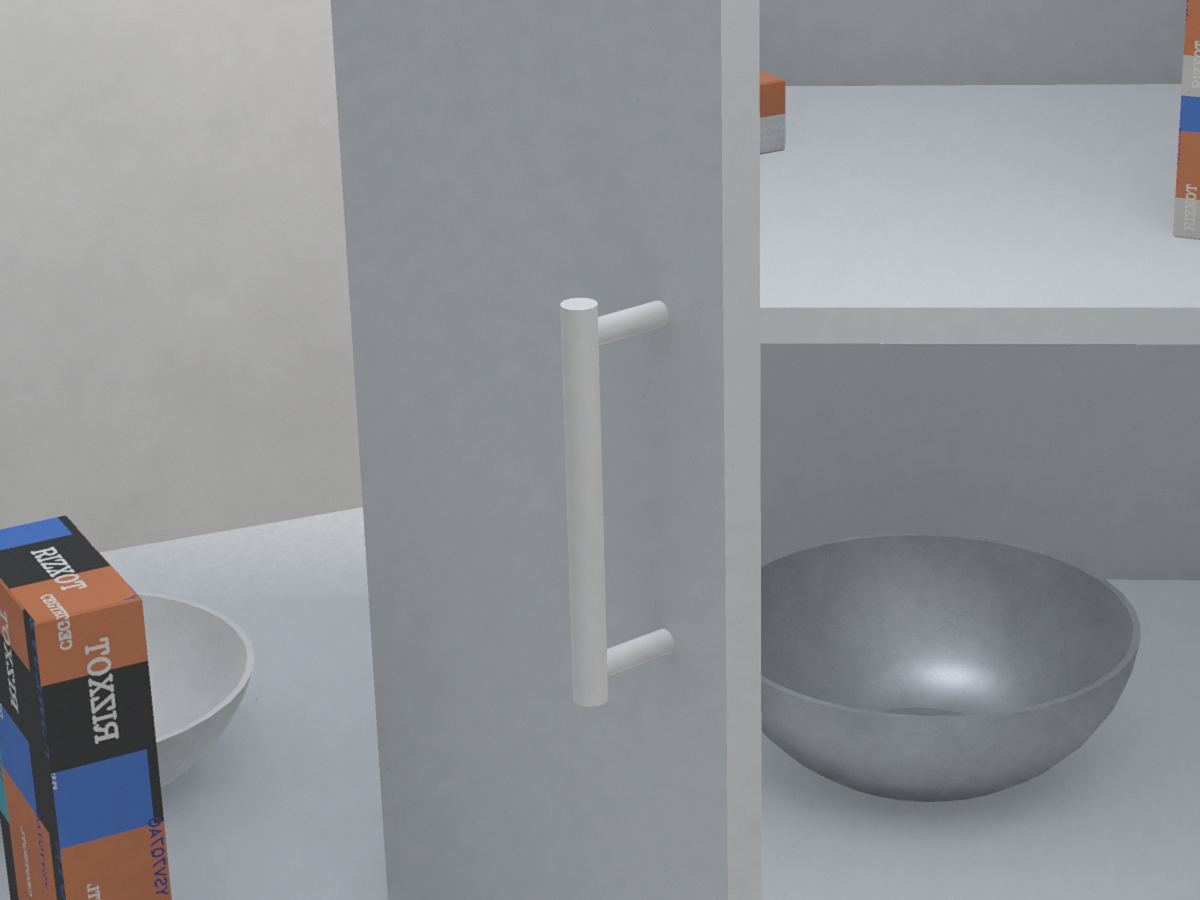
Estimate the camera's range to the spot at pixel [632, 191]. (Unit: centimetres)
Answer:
The range from the camera to the spot at pixel [632, 191] is 79.1 centimetres.
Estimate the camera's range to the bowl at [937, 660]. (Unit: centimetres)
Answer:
The range from the camera to the bowl at [937, 660] is 119.3 centimetres.
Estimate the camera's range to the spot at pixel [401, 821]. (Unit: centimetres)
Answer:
The range from the camera to the spot at pixel [401, 821] is 100.7 centimetres.
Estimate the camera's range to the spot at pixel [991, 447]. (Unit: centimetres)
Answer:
The range from the camera to the spot at pixel [991, 447] is 128.1 centimetres.
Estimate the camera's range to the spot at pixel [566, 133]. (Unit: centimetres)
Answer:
The range from the camera to the spot at pixel [566, 133] is 81.0 centimetres.
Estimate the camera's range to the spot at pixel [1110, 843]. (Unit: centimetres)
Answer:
The range from the camera to the spot at pixel [1110, 843] is 107.4 centimetres.
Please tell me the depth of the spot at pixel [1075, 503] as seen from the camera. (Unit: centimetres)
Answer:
The range from the camera to the spot at pixel [1075, 503] is 128.8 centimetres.
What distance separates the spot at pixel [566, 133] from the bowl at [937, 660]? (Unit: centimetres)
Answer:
Taking depth into account, the spot at pixel [566, 133] and the bowl at [937, 660] are 45.6 centimetres apart.
